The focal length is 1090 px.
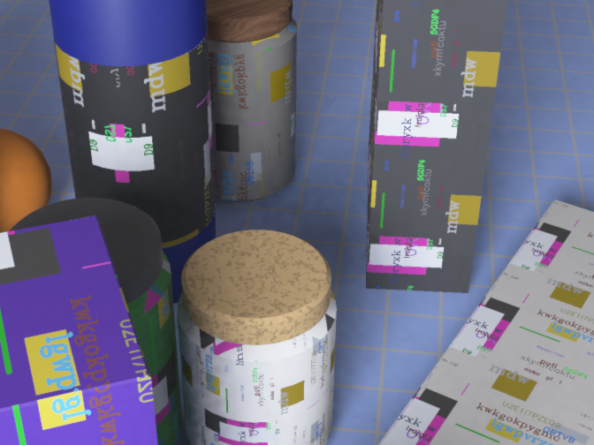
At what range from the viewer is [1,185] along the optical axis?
617mm

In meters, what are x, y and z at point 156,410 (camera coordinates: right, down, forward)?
(-0.063, 0.084, 0.491)

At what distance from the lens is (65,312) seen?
363mm

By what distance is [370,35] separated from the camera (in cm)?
87.6

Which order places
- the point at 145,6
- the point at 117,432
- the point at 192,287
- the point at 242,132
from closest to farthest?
the point at 117,432
the point at 192,287
the point at 145,6
the point at 242,132

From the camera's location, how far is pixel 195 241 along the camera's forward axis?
23.44 inches

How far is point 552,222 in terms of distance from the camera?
637mm

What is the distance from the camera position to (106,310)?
1.194 feet

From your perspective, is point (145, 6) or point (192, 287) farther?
point (145, 6)

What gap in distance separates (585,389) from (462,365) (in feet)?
0.197

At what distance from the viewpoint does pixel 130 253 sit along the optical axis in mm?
455

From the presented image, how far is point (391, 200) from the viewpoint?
58.3 cm

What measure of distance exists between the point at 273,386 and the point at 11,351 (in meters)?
0.148

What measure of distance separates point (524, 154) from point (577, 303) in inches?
7.12

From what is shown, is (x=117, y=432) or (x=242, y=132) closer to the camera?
(x=117, y=432)

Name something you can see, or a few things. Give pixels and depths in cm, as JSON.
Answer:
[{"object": "jar", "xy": [257, 341], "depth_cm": 45.6}]

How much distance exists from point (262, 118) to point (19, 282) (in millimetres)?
295

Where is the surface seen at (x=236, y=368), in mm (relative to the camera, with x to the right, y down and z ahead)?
(-26, 62, 462)
